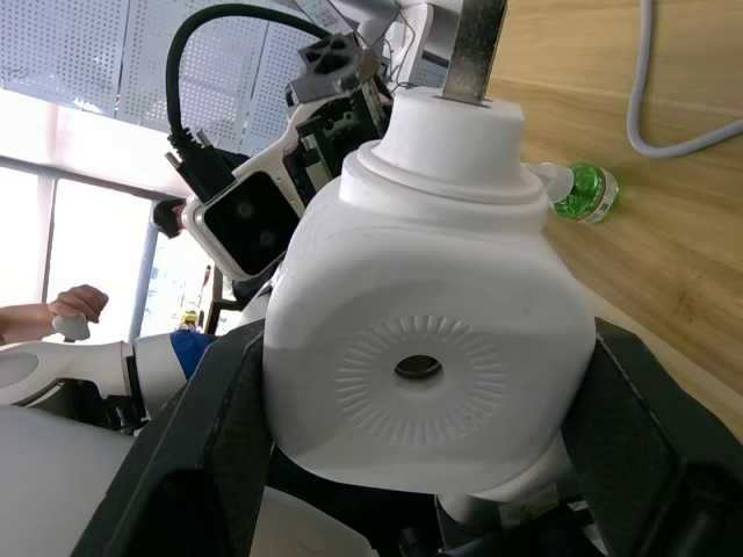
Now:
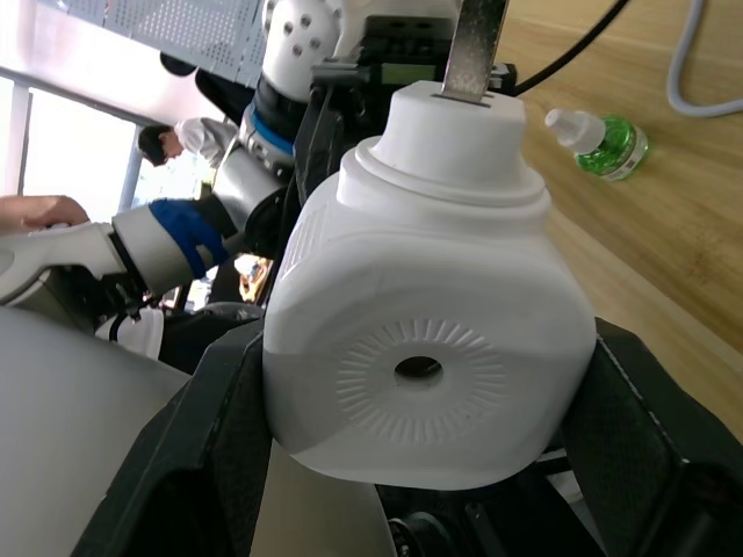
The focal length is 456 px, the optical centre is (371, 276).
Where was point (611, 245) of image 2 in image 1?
[597, 287]
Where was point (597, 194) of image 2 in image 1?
[578, 238]
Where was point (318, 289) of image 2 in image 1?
moved
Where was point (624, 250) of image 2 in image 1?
[610, 291]
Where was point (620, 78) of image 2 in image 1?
[585, 125]
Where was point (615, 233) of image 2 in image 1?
[600, 275]
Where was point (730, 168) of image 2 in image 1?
[698, 205]
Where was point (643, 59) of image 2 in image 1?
[604, 106]
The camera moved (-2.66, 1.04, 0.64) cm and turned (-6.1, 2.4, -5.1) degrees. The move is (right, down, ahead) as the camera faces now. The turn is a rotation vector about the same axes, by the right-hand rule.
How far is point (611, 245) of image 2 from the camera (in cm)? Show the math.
In image 1: (597, 287)
Lens distortion: small
Without the rotation = (597, 287) rotated by (6.1, -2.4, 5.1) degrees = (574, 258)
Shift in x = 574 - 611 = -37 px
Pixels from centre = 574 - 371 = 203 px
Depth = (focal length × move right - pixels from centre × move ahead) / shift = (456 × (-2.66) - 203 × 0.64) / (-37) = (-1212.96 - 129.92) / (-37) = -1342.88 / (-37) = 36.3 cm
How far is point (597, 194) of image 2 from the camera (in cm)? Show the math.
In image 1: (578, 238)
Lens distortion: small
Without the rotation = (578, 238) rotated by (6.1, -2.4, 5.1) degrees = (562, 207)
Shift in x = 562 - 597 = -35 px
Pixels from centre = 562 - 371 = 191 px
Depth = (focal length × move right - pixels from centre × move ahead) / shift = (456 × (-2.66) - 191 × 0.64) / (-35) = (-1212.96 - 122.24) / (-35) = -1335.2 / (-35) = 38.1 cm
